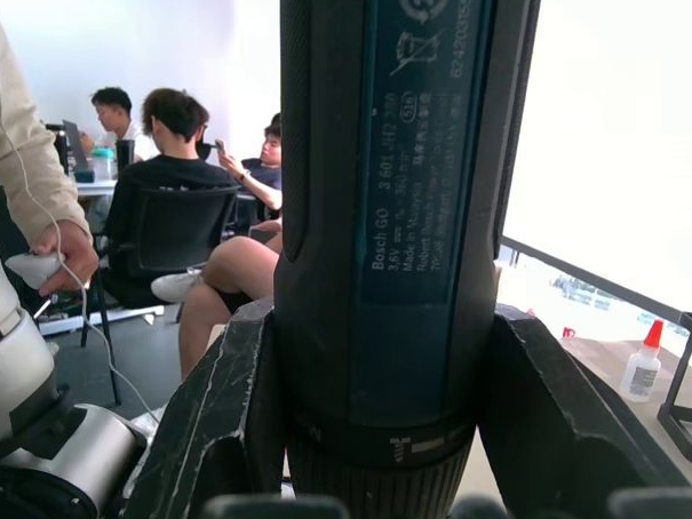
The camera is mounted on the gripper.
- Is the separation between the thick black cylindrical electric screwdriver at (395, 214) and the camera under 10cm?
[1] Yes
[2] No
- 1
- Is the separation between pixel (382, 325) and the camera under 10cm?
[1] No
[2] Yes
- 2
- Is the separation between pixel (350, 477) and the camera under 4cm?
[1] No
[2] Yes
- 1
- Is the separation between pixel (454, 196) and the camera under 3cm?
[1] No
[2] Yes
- 1
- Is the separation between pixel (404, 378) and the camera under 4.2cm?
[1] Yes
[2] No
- 2
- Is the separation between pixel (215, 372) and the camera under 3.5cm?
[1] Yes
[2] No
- 2
